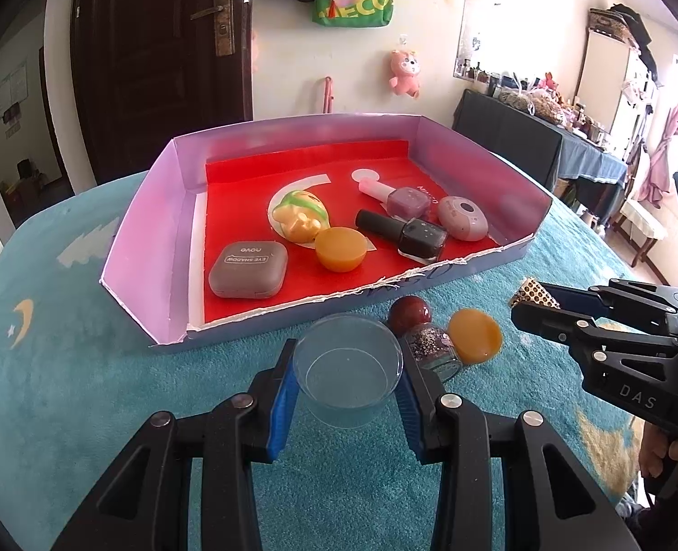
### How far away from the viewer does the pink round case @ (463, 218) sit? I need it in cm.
About 21.8 cm.

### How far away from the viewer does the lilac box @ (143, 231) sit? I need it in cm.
About 15.1 cm.

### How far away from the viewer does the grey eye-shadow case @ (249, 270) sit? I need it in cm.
About 16.4 cm.

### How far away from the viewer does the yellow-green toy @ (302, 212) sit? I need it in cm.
About 19.5 cm.

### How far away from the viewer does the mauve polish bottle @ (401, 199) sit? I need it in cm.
About 23.8 cm.

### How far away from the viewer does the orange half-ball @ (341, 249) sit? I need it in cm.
About 18.8 cm.

